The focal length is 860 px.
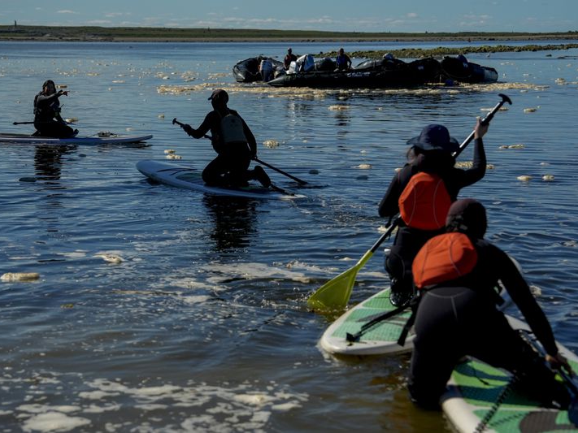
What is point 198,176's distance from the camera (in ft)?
56.1

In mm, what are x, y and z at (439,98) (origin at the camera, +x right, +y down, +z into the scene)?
(6856, -5374, 39407)

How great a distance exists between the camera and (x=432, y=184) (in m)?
7.59

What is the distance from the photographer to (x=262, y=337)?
27.5 feet

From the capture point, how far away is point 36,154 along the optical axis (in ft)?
70.8

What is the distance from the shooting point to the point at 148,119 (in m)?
30.8

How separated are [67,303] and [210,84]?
1661 inches

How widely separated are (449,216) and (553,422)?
62.2 inches

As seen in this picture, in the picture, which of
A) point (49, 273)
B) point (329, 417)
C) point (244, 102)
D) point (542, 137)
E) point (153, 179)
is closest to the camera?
point (329, 417)

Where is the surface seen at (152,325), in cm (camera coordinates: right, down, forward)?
(-138, 110, 874)

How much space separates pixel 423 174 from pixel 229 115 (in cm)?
763

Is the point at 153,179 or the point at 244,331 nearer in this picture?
the point at 244,331

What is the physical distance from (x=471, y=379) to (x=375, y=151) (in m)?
15.9

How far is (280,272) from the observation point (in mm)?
10742

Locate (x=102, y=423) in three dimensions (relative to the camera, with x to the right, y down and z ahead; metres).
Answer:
(-1.41, 1.57, 6.51)

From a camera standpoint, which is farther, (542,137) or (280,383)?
(542,137)

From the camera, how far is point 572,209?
14520mm

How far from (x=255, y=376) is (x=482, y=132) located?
10.2 ft

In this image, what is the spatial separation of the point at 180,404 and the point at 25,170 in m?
13.6

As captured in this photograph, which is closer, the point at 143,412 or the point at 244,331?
the point at 143,412

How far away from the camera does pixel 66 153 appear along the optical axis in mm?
21888

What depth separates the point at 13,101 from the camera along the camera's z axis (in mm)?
37550

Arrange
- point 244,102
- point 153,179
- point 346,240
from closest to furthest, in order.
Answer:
point 346,240 < point 153,179 < point 244,102
